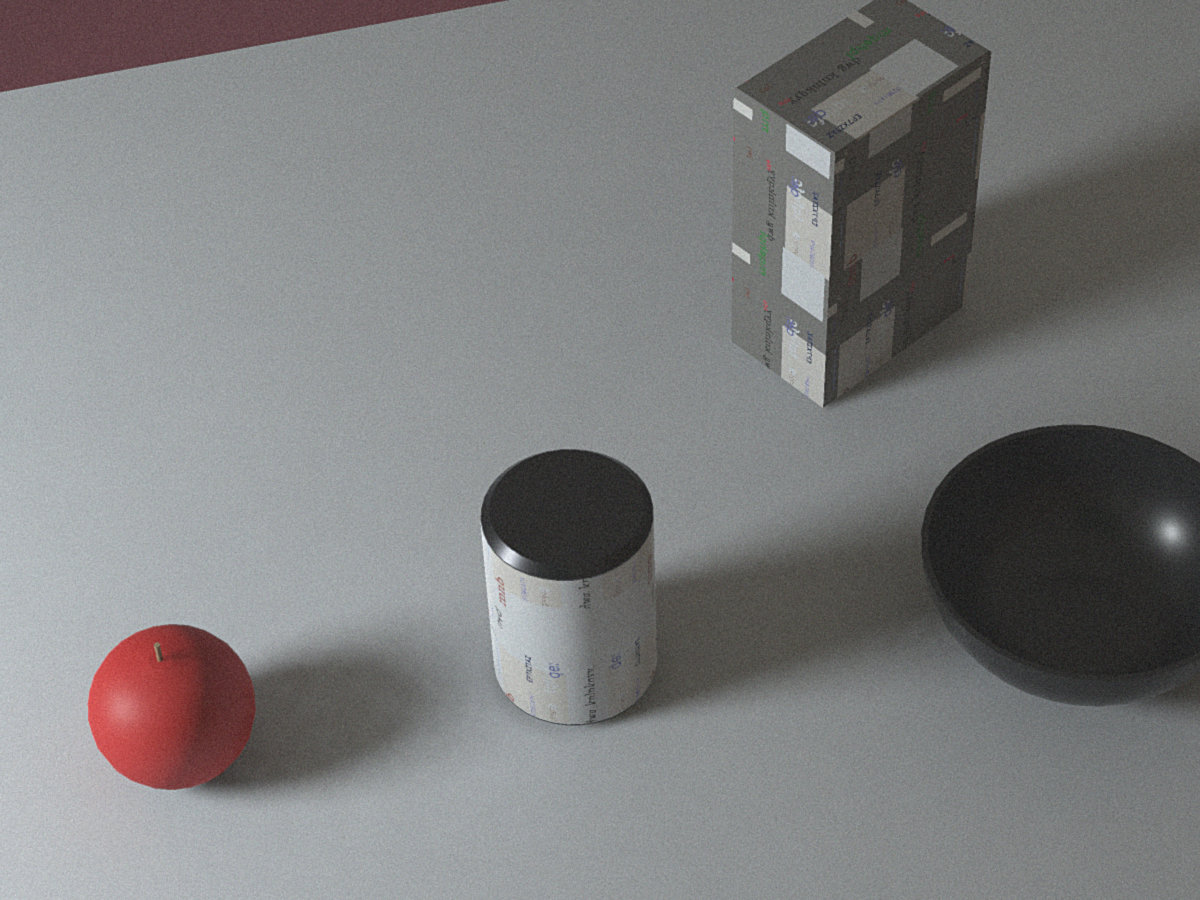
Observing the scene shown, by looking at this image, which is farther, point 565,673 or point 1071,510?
point 1071,510

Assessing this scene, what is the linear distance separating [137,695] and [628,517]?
222mm

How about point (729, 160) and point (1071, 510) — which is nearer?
point (1071, 510)

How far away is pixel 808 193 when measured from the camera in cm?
122.9

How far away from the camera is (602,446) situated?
1307 millimetres

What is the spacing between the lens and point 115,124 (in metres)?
1.48

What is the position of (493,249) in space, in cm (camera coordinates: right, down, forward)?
(-5.6, -10.6, 140.4)

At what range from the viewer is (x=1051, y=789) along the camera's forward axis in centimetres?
116.3

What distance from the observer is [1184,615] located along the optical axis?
121.2 centimetres

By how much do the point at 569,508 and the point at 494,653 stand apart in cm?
9.5

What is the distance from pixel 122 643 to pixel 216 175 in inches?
14.72

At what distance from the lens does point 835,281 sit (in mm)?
1259

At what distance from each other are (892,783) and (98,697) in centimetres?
34.6

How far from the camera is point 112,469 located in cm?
130.7

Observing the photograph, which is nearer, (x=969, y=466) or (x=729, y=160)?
(x=969, y=466)

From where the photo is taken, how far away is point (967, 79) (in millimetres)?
1242

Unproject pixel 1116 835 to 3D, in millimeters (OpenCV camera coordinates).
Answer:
(222, 166, 1146)
